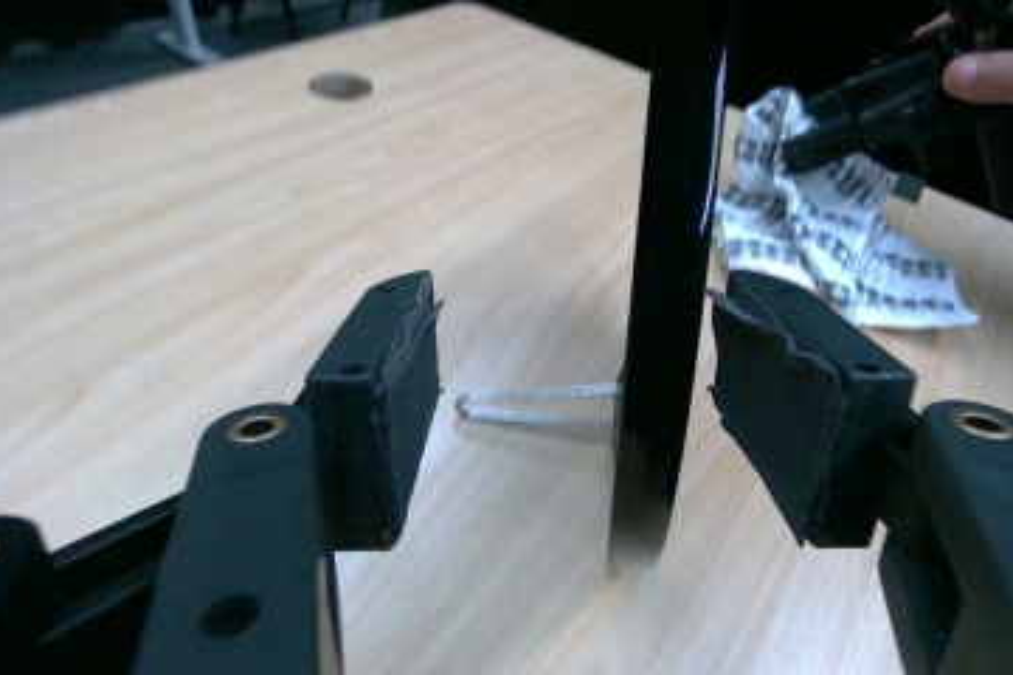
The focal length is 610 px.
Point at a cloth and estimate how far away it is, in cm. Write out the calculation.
Location: (800, 229)
Endpoints: (734, 159), (941, 328)
Span in the image = √((941 - 734)² + (328 - 159)²) = 267 px
Real span ≈ 15.7 cm
Distance from the camera = focal length · real span / span in the image = 610 · 15.7 / 267 = 35.9 cm
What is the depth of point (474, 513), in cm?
23.9
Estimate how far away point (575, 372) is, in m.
0.298
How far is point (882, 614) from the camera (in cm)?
23.1
